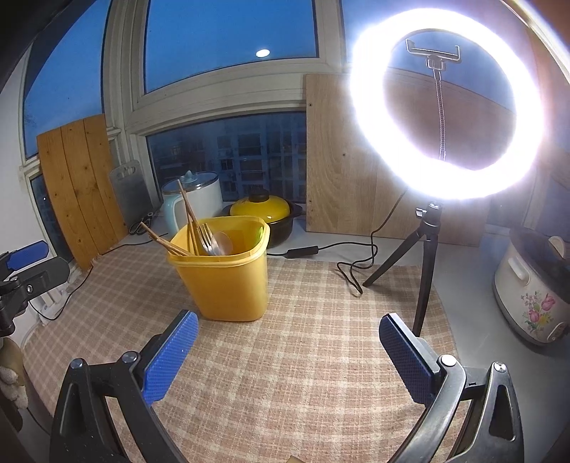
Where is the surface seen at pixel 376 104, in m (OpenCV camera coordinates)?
(0.119, -0.191, 0.230)

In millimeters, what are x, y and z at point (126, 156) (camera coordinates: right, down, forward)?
(-585, -330, 589)

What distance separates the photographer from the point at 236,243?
371 millimetres

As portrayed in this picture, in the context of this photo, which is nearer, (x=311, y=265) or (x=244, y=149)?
(x=311, y=265)

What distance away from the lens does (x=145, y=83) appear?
18.69 inches

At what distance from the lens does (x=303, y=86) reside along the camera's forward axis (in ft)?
1.406

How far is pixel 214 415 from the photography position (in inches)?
8.25

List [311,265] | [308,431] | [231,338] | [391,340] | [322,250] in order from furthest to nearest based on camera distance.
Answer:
[322,250] > [311,265] > [231,338] > [308,431] > [391,340]

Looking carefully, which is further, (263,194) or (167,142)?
(167,142)

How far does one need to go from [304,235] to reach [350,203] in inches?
5.70

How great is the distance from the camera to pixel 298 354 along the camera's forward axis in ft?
0.956

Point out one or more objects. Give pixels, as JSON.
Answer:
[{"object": "rice cooker", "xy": [534, 285]}]

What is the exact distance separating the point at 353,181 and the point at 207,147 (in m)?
0.470

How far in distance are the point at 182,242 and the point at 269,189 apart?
0.413 m

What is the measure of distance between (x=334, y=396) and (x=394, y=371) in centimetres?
9.4

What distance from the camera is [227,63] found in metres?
0.437

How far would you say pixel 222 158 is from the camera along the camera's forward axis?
0.643 metres

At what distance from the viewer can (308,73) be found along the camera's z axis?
0.396 meters
